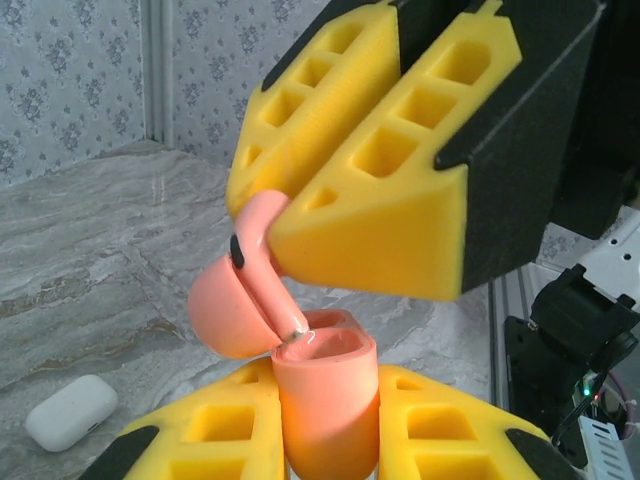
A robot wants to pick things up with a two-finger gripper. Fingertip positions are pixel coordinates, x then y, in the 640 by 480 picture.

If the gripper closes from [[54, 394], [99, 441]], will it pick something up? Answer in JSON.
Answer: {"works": true}

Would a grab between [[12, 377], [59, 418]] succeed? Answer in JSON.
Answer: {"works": false, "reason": "finger_hits_object"}

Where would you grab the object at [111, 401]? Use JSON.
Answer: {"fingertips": [[20, 452], [115, 383]]}

